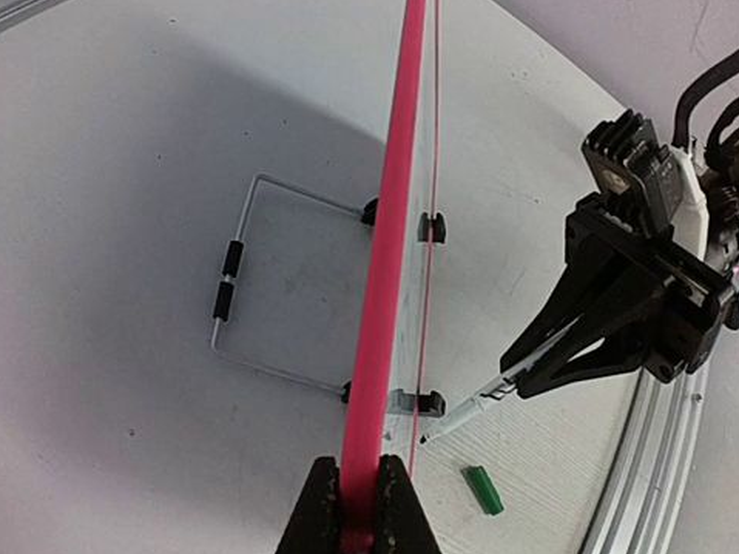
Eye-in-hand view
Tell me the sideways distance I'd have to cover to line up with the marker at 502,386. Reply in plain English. Taken left-right from the claw, the marker at 502,386 is located 65 mm right.
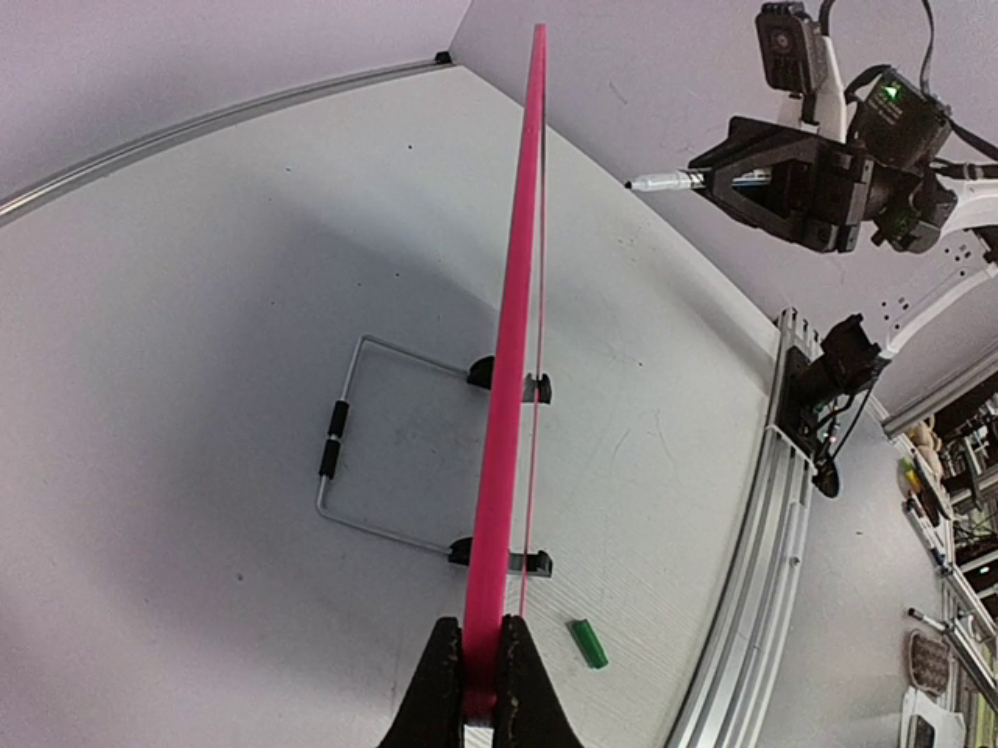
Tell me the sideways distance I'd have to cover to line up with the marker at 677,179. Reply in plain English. Taken left-right from the claw, the marker at 677,179 is located 95 mm right.
